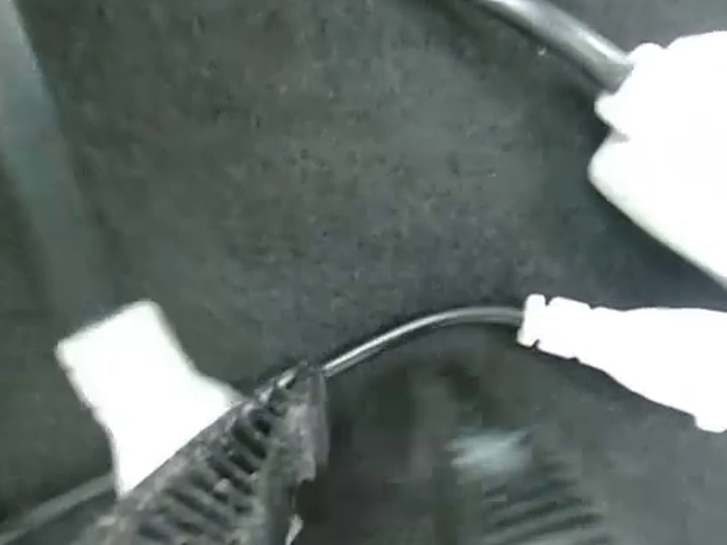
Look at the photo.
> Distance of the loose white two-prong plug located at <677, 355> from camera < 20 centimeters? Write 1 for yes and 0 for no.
1
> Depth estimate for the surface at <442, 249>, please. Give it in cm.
12.0 centimeters.
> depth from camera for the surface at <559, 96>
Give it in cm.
11.5 centimeters.
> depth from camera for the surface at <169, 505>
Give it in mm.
93 millimeters.
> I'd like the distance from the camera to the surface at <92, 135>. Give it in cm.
10.7 centimeters.
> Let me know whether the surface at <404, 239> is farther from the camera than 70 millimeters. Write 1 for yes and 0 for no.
1
